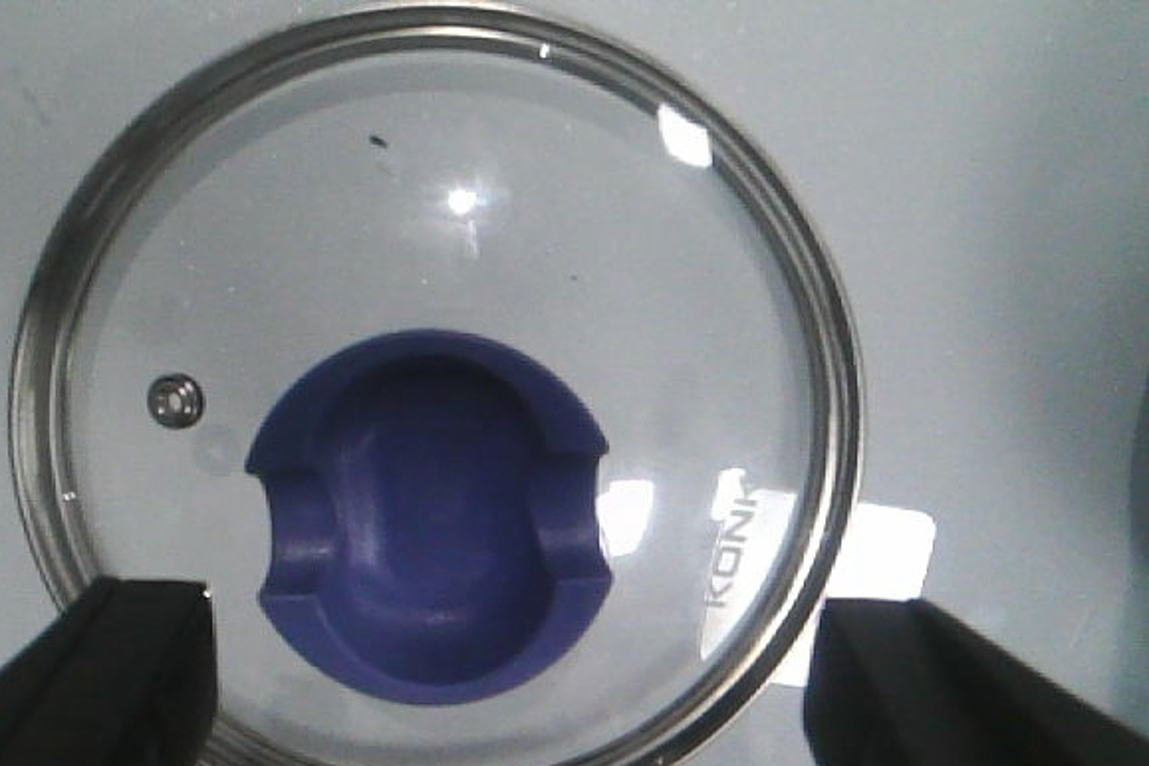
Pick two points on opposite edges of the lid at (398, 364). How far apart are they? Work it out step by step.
Real size ≈ 17.7 cm
Endpoints: (158, 99), (723, 723)
Apparent size = √((723 - 158)² + (723 - 99)²) = 842 px
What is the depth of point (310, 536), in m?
0.15
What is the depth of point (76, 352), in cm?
20.3
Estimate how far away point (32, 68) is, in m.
0.19
